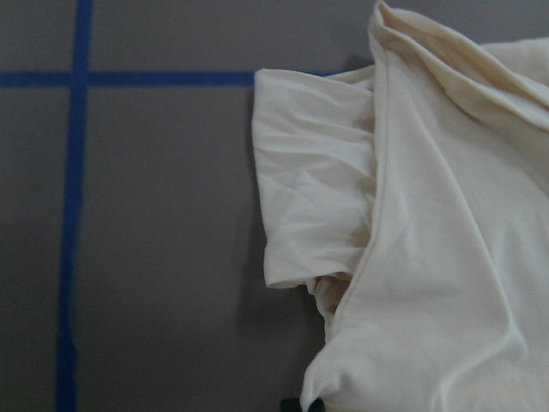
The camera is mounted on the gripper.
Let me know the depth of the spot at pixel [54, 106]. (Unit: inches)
9.3in.
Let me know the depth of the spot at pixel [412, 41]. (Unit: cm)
25.3cm.
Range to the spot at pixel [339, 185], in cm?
22.6cm.
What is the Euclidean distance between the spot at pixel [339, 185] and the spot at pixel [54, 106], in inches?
6.9in.
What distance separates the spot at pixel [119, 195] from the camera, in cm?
22.4cm.
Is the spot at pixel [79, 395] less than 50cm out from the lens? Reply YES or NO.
YES.
